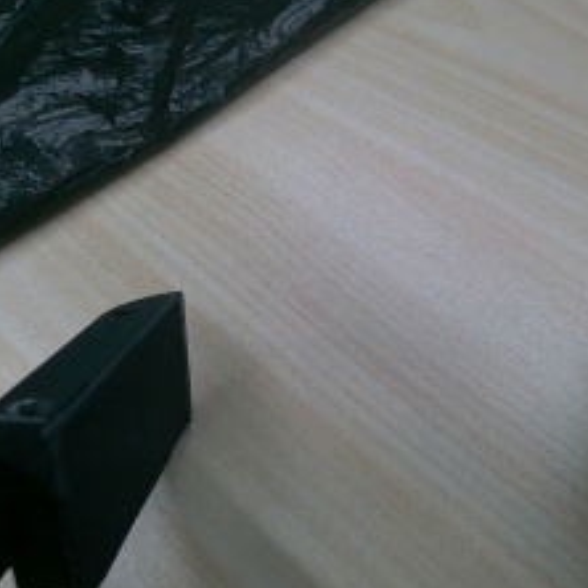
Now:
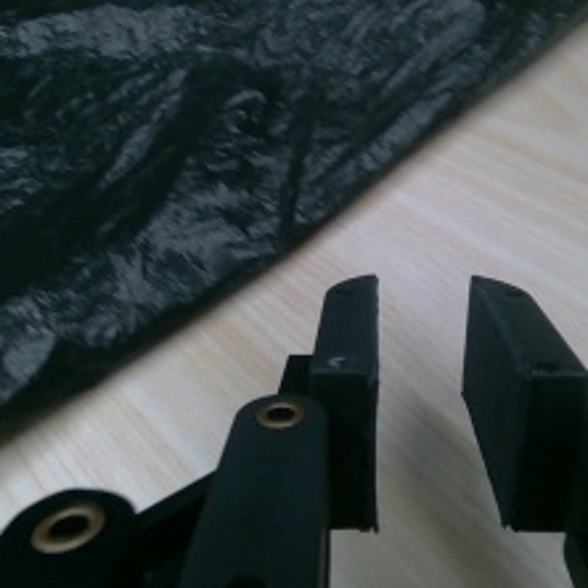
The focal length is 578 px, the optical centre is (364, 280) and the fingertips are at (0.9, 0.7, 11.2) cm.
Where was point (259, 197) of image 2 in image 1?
[130, 86]
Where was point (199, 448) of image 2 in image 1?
[48, 350]
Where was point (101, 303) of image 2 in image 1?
out of view
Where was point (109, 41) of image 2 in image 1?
out of view
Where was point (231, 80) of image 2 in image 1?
out of view
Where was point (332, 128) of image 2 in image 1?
[217, 17]
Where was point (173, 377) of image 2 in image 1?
[23, 277]
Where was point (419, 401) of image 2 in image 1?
[298, 294]
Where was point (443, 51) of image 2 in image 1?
out of view
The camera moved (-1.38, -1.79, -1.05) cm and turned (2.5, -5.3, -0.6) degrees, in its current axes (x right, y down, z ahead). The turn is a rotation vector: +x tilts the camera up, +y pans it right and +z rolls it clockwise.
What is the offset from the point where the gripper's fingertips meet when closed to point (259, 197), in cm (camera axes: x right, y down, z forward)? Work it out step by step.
Same point in image 1: (130, 86)
Lens distortion: small
Without the rotation = (130, 86) rotated by (-2.5, 5.3, 0.6) degrees = (195, 117)
Shift in y = 117 - 197 = -80 px
Pixels from centre = 117 - 280 = -163 px
Depth = (focal length * move down - pixels from centre * move ahead) / shift = (578 * (-1.79) - (-163) * (-1.05)) / (-80) = (-1034.62 - 171.15) / (-80) = -1205.77 / (-80) = 15.1 cm
Right of the camera = (x - centre x) * depth / focal length = (259 - 364) * 15.1 / 578 = -2.7 cm
Down from the camera = (y - centre y) * depth / focal length = (197 - 280) * 15.1 / 578 = -2.2 cm
Offset = (right, down, depth) - fingertips = (-2.7, -2.2, 15.1) - (0.9, 0.7, 11.2) = (-3.6, -2.9, 3.9) cm
Would the fingertips close on that exact spot? no
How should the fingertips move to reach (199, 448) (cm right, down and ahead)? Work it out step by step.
Same point in image 1: (48, 350)
Lens distortion: small
Without the rotation = (48, 350) rotated by (-2.5, 5.3, 0.6) degrees = (112, 369)
Shift in x = 112 - 199 = -87 px
Pixels from centre = 112 - 364 = -252 px
Depth = (focal length * move right - pixels from centre * move ahead) / shift = (578 * (-1.38) - (-252) * (-1.05)) / (-87) = (-797.64 - 264.6) / (-87) = -1062.24 / (-87) = 12.2 cm
Right of the camera = (x - centre x) * depth / focal length = (199 - 364) * 12.2 / 578 = -3.5 cm
Down from the camera = (y - centre y) * depth / focal length = (448 - 280) * 12.2 / 578 = 3.5 cm
Offset = (right, down, depth) - fingertips = (-3.5, 3.5, 12.2) - (0.9, 0.7, 11.2) = (-4.4, 2.8, 1.0) cm
Would the fingertips close on that exact spot? no
